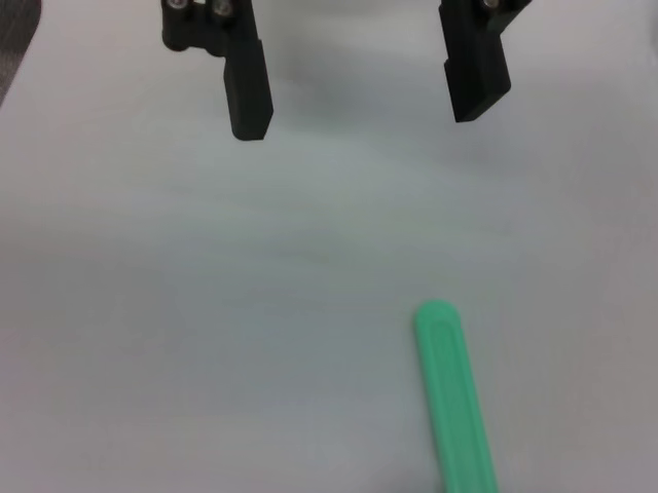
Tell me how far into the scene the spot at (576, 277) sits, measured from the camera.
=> 22.6 cm
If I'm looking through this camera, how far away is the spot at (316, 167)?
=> 24.1 cm
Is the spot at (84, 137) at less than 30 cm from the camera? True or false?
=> true
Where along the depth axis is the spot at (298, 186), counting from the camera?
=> 23.7 cm
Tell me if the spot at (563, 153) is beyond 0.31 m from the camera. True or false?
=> false
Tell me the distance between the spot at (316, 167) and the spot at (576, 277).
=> 10.4 cm
